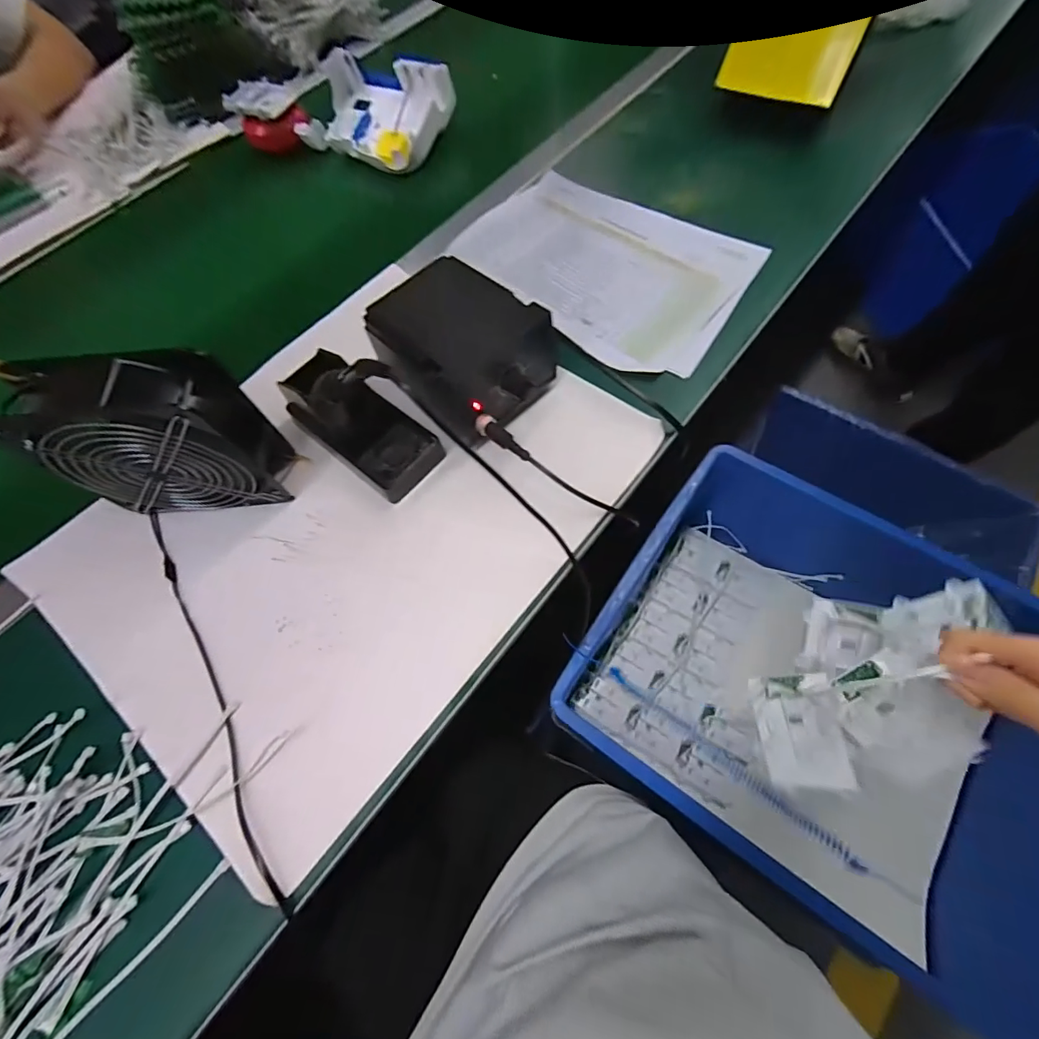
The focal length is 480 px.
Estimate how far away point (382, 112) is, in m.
0.612
